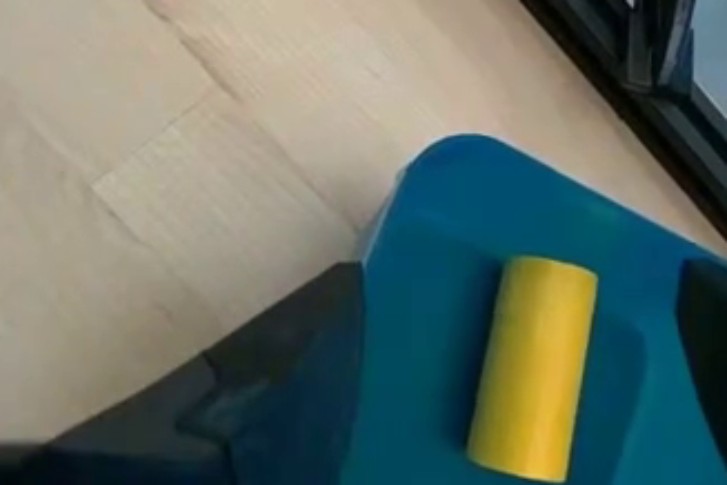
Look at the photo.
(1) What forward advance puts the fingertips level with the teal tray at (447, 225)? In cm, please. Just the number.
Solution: 11.3
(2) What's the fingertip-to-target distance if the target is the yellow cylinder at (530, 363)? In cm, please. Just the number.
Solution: 11.4
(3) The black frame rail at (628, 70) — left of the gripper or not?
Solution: no
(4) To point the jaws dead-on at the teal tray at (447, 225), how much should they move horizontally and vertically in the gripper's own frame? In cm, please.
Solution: 0.9 to the left and 3.9 down
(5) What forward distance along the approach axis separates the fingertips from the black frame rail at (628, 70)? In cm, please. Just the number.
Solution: 14.2
